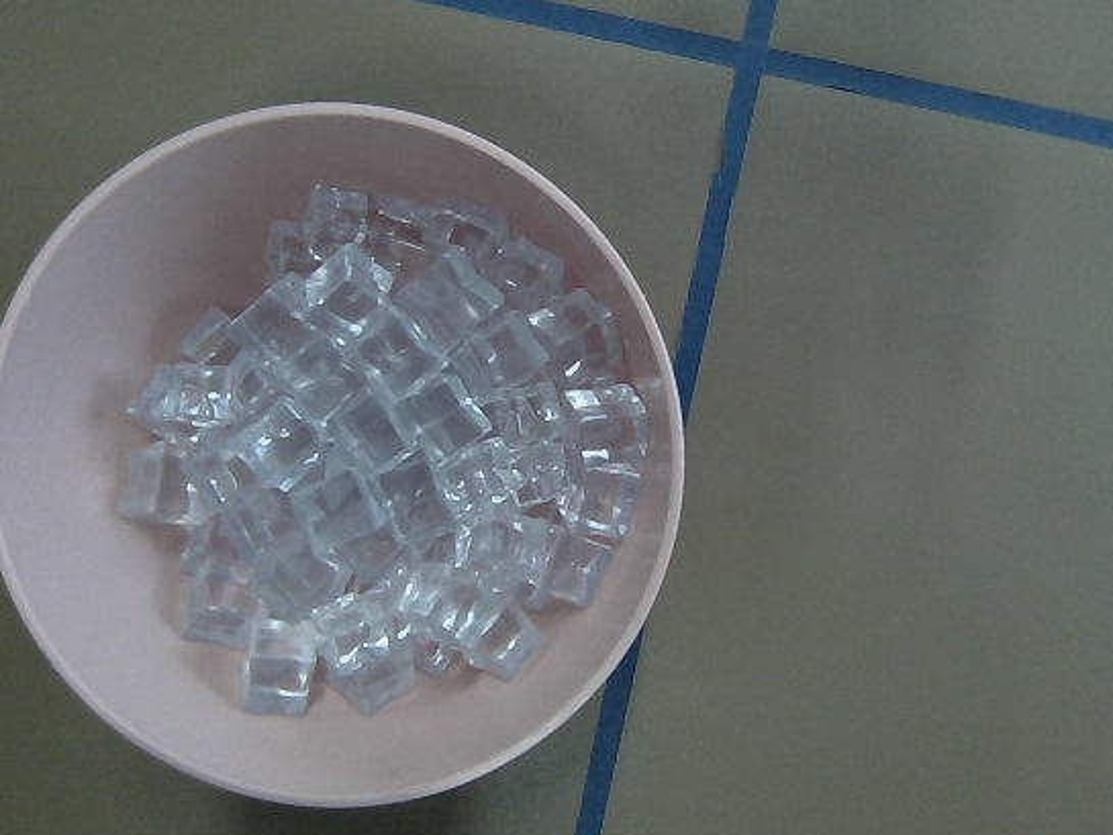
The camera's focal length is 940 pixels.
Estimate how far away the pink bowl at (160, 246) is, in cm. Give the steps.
Physical span ~ 19.9 cm
Edges: (342, 105), (342, 805)
Span in pixels = 805 - 105 = 700 px
Depth = focal length * physical span / span in pixels = 940 * 19.9 / 700 = 26.7 cm
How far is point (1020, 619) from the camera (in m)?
0.369
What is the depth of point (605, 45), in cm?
36.0
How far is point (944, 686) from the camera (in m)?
0.370
